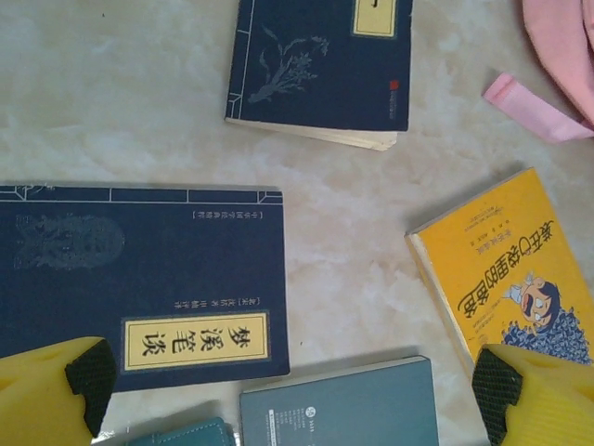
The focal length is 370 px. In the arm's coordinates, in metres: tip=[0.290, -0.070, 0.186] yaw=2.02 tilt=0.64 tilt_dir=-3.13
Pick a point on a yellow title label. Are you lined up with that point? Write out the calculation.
Yellow title label: at (202, 339)
Where the gripper would land if lowered vertically: (222, 303)
Gap right in the image ≈ -0.013 m
Gap up in the image ≈ -0.024 m
Image right, in the arm's axes = (cos(yaw), sin(yaw)) = (cos(2.02), sin(2.02)) = (-0.434, 0.901)
Image up, in the arm's axes = (-sin(yaw), cos(yaw)) = (-0.901, -0.434)
Move = gap right × image right + gap up × image up = -0.013 × (-0.434, 0.901) + (-0.024) × (-0.901, -0.434) = (0.027, -0.001) m
Target = tip + move = (0.290, -0.070) + (0.027, -0.001) = (0.317, -0.071) m
Distance to move = √(0.027² + (-0.001)²) = 0.027 m
Lined up (within 0.02 m)? 0.027 ≥ 0.02, so no
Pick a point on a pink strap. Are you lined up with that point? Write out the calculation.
Pink strap: at (508, 95)
Where the gripper would land if lowered vertically: (222, 303)
Gap right in the image ≈ 0.251 m
Gap up in the image ≈ 0.181 m
Image right, in the arm's axes = (cos(yaw), sin(yaw)) = (cos(2.02), sin(2.02)) = (-0.434, 0.901)
Image up, in the arm's axes = (-sin(yaw), cos(yaw)) = (-0.901, -0.434)
Move = gap right × image right + gap up × image up = 0.251 × (-0.434, 0.901) + 0.181 × (-0.901, -0.434) = (-0.272, 0.148) m
Target = tip + move = (0.290, -0.070) + (-0.272, 0.148) = (0.018, 0.078) m
Distance to move = √((-0.272)² + 0.148²) = 0.310 m
Lined up (within 0.02 m)? 0.310 ≥ 0.02, so no
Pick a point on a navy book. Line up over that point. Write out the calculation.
Navy book: at (170, 273)
Where the gripper would land if lowered vertically: (222, 303)
Gap right in the image ≈ -0.035 m
Gap up in the image ≈ 0.020 m
Image right, in the arm's axes = (cos(yaw), sin(yaw)) = (cos(2.02), sin(2.02)) = (-0.434, 0.901)
Image up, in the arm's axes = (-sin(yaw), cos(yaw)) = (-0.901, -0.434)
Move = gap right × image right + gap up × image up = -0.035 × (-0.434, 0.901) + 0.020 × (-0.901, -0.434) = (-0.003, -0.040) m
Target = tip + move = (0.290, -0.070) + (-0.003, -0.040) = (0.287, -0.110) m
Distance to move = √((-0.003)² + (-0.040)²) = 0.040 m
Already lined up (within 0.02 m)? 0.040 ≥ 0.02, so no
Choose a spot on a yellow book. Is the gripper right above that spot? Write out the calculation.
Yellow book: at (497, 265)
Where the gripper would land if lowered vertically: (222, 303)
Gap right in the image ≈ 0.224 m
Gap up in the image ≈ 0.027 m
Image right, in the arm's axes = (cos(yaw), sin(yaw)) = (cos(2.02), sin(2.02)) = (-0.434, 0.901)
Image up, in the arm's axes = (-sin(yaw), cos(yaw)) = (-0.901, -0.434)
Move = gap right × image right + gap up × image up = 0.224 × (-0.434, 0.901) + 0.027 × (-0.901, -0.434) = (-0.122, 0.190) m
Target = tip + move = (0.290, -0.070) + (-0.122, 0.190) = (0.168, 0.120) m
Distance to move = √((-0.122)² + 0.190²) = 0.226 m
Lined up (within 0.02 m)? 0.226 ≥ 0.02, so no
